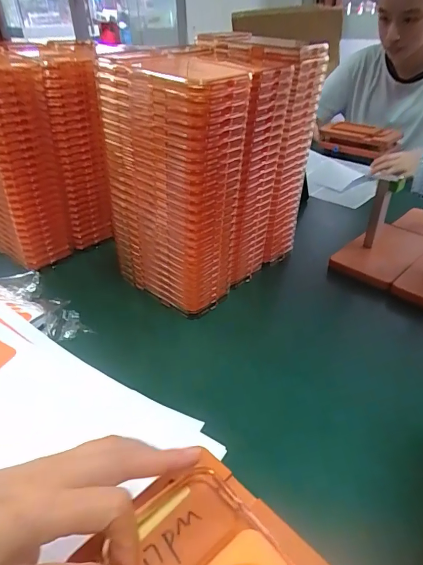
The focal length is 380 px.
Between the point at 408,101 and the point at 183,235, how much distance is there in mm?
1057

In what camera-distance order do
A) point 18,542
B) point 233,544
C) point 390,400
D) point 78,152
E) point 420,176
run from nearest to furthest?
1. point 18,542
2. point 233,544
3. point 390,400
4. point 78,152
5. point 420,176

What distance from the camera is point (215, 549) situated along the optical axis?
21.5cm

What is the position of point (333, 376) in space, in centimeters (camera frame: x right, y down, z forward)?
(15.1, 11.6, 47.3)

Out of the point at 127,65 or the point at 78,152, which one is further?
the point at 78,152

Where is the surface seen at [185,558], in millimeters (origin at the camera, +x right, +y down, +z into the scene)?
(-15, 159, 221)

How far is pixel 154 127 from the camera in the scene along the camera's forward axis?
39.1cm

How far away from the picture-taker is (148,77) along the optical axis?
0.362 m

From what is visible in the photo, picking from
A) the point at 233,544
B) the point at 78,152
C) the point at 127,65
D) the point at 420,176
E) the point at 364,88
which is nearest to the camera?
the point at 233,544

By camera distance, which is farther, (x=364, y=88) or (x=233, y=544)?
(x=364, y=88)

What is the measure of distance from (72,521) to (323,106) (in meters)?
1.366

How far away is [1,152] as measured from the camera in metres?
0.487

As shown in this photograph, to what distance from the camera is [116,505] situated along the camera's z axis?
0.194 m

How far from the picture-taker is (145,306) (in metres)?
0.527

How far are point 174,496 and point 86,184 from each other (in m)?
0.485

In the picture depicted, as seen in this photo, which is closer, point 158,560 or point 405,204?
point 158,560

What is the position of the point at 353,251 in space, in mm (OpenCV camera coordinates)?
(231, -51, 621)

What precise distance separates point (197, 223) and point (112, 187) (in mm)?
143

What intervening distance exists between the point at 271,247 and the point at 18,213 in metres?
0.370

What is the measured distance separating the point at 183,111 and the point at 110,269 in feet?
1.017

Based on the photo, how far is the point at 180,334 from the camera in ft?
1.560

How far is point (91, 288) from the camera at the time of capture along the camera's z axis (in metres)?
0.563

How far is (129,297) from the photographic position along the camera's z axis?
54.3 cm
